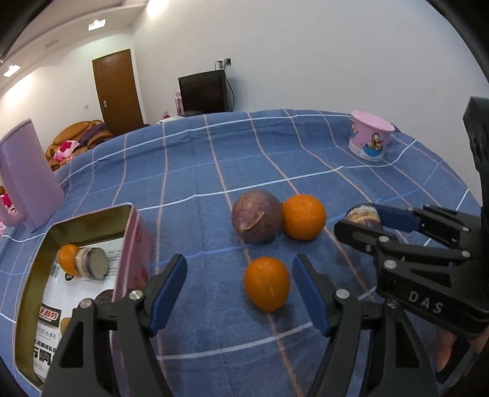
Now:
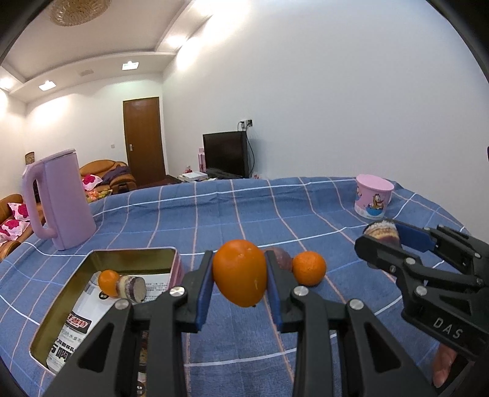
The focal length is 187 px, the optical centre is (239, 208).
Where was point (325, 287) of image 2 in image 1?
[324, 241]
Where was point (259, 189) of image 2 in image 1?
[237, 122]
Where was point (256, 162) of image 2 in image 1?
[236, 100]
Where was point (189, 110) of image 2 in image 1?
[163, 56]
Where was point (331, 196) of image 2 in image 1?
[323, 131]
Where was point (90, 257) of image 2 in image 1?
[49, 234]
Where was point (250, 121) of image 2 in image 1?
[228, 59]
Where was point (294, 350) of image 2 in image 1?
[290, 333]
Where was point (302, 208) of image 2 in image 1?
[289, 142]
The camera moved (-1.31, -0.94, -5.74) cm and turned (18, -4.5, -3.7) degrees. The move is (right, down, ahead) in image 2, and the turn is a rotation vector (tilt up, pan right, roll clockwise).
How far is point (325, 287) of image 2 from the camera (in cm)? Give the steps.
In image 1: (324, 241)
Lens distortion: too large to triangulate
Depth ≈ 20.3 cm
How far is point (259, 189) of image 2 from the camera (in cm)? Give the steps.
In image 1: (237, 122)
Lens distortion: too large to triangulate
Depth ≈ 43.5 cm
